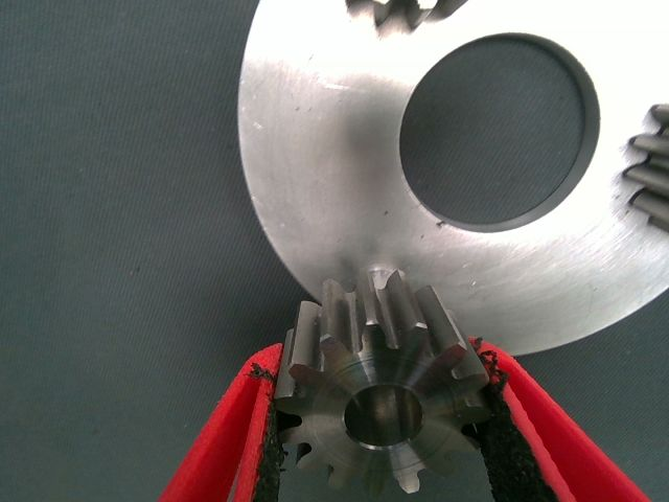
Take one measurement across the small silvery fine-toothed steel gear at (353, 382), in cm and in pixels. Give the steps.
Real size ≈ 4.0 cm
Edge pixels: (277, 385), (488, 379)
Size in the image = sqrt((488 - 277)^2 + (385 - 379)^2) = 211 px
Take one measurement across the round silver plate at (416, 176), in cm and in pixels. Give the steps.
Real size ≈ 10.1 cm
Edge pixels: (246, 176), (620, 176)
Size in the image = 620 - 246 = 374 px
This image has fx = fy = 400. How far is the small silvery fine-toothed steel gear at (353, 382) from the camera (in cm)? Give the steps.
Distance from the camera = focal length * real size / size in the image = 400 * 4.0 / 211 = 7.6 cm
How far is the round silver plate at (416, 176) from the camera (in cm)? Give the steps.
Distance from the camera = focal length * real size / size in the image = 400 * 10.1 / 374 = 10.8 cm
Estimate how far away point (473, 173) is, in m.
0.113
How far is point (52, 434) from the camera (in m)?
0.161
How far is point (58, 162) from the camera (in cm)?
12.1
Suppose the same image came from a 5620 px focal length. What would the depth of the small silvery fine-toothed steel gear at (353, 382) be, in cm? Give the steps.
Distance from the camera = focal length * real size / size in the image = 5620 * 4.0 / 211 = 106.5 cm
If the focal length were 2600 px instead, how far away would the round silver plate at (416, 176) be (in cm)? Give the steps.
Distance from the camera = focal length * real size / size in the image = 2600 * 10.1 / 374 = 70.2 cm
